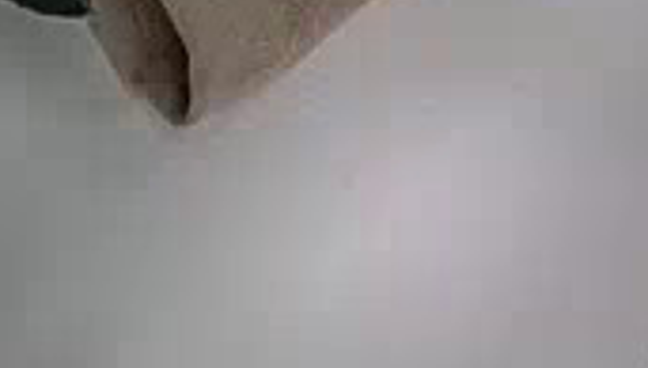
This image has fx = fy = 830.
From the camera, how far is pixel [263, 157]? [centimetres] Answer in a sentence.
The estimated depth of pixel [263, 157] from the camera is 31.6 centimetres.
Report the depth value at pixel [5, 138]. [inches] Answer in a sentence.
Along the camera's viewing axis, pixel [5, 138] is 9.7 inches out.
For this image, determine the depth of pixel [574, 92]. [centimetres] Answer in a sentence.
Seen from the camera, pixel [574, 92] lies at a depth of 49.2 centimetres.
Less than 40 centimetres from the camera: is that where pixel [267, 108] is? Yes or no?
Yes
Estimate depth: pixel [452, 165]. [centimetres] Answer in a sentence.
Pixel [452, 165] lies at roughly 40.3 centimetres from the camera.
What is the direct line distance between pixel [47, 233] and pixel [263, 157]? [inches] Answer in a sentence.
The estimated distance from pixel [263, 157] to pixel [47, 233] is 3.5 inches.
